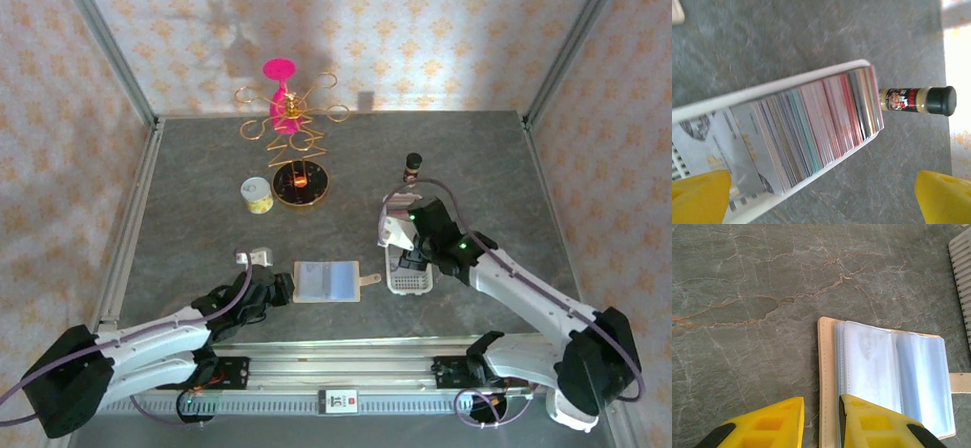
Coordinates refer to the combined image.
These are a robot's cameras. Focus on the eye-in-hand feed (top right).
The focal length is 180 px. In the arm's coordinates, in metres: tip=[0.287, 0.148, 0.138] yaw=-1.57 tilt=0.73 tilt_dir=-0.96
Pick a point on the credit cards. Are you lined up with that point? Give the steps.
Credit cards: pixel (826, 121)
Going straight down, the gripper lands at: (772, 149)
Offset right in the image ≈ 0.056 m
Offset up in the image ≈ 0.019 m
Image right, in the arm's axes = (cos(yaw), sin(yaw)) = (cos(-1.57), sin(-1.57)) = (0.001, -1.000)
Image up, in the arm's axes = (-sin(yaw), cos(yaw)) = (1.000, 0.001)
Move = offset right × image right + offset up × image up = 0.056 × (0.001, -1.000) + 0.019 × (1.000, 0.001) = (0.019, -0.056) m
Goal = tip + move = (0.287, 0.148) + (0.019, -0.056) = (0.306, 0.092) m
Distance to move = √(0.019² + (-0.056)²) = 0.059 m
Lined up (within 0.02 m)? 0.059 ≥ 0.02, so no
